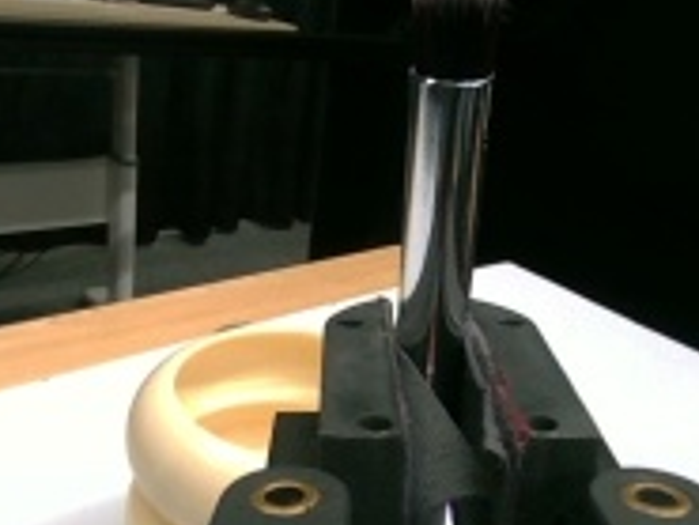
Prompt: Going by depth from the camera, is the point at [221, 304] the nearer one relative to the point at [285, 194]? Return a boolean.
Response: true

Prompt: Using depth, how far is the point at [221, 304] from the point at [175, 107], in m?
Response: 1.76 m

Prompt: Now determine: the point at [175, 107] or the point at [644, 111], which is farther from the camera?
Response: the point at [175, 107]

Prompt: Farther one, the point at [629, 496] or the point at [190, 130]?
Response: the point at [190, 130]

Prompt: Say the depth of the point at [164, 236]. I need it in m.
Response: 2.45 m

